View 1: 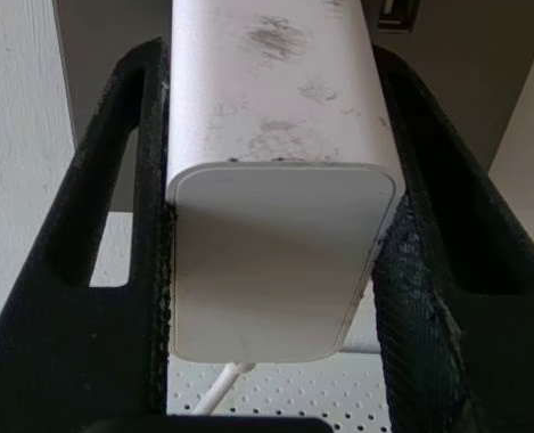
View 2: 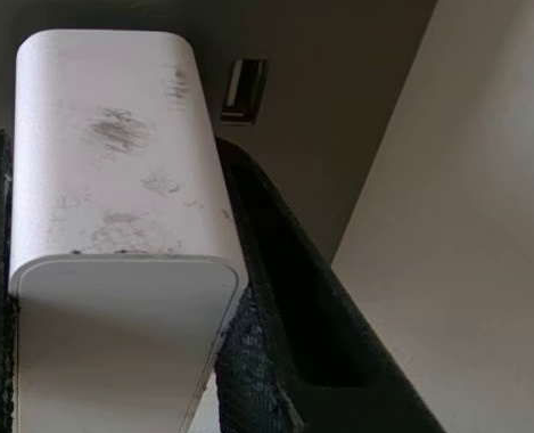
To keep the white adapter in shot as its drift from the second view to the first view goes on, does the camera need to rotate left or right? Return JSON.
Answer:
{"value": "right"}
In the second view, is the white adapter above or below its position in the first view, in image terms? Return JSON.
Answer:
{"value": "below"}
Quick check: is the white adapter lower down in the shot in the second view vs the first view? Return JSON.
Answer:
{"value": "yes"}
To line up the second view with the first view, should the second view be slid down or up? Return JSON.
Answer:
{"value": "up"}
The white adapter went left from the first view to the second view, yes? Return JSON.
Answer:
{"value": "yes"}
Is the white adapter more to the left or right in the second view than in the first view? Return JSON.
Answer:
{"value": "left"}
